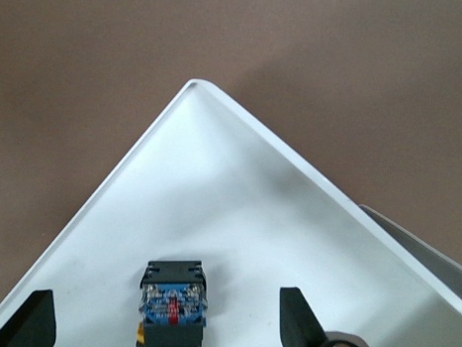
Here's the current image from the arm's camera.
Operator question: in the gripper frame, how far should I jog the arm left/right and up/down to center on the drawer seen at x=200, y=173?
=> right by 0.6in, then up by 1.7in
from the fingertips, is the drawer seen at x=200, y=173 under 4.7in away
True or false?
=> true
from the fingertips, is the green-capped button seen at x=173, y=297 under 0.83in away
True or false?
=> false
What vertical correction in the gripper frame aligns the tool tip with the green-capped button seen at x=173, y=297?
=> down by 0.8in
